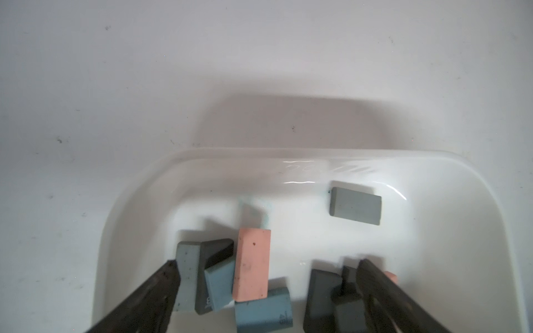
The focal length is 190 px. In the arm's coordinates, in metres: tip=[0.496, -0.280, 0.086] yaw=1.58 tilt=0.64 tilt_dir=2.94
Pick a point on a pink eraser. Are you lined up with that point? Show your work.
Pink eraser: pixel (251, 265)
Going straight down, the gripper lands at: (255, 245)
Offset right in the picture ~ -0.003 m
Offset up in the picture ~ -0.013 m
Picture right, in the arm's axes = (cos(yaw), sin(yaw)) = (cos(1.58), sin(1.58)) = (-0.009, 1.000)
Picture up, in the arm's axes = (-sin(yaw), cos(yaw)) = (-1.000, -0.009)
Move = offset right * picture right + offset up * picture up = -0.003 * (-0.009, 1.000) + (-0.013) * (-1.000, -0.009) = (0.013, -0.003) m
New position = tip + move = (0.496, -0.280) + (0.013, -0.003) = (0.509, -0.283) m
Distance to move = sqrt(0.013**2 + (-0.003)**2) = 0.013 m
Lined up (within 0.02 m)? 0.013 < 0.02, so yes
